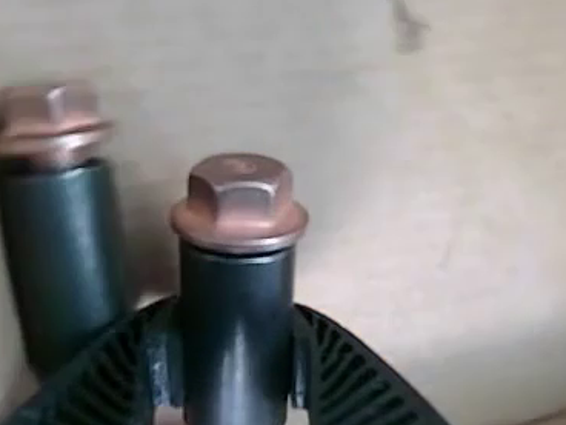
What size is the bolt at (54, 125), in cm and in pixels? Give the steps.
True size ≈ 1.9 cm
Opposite edges: (0, 130), (104, 121)
Size in the image = √((104 − 0)² + (130 − 121)²) = 104 px
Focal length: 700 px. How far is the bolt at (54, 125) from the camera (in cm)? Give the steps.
Distance from the camera = focal length × true size / size in the image = 700 × 1.9 / 104 = 12.8 cm
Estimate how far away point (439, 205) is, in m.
0.170
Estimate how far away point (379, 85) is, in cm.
16.0
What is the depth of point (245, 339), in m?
0.117
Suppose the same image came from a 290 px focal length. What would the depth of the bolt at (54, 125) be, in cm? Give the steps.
Distance from the camera = focal length × true size / size in the image = 290 × 1.9 / 104 = 5.3 cm
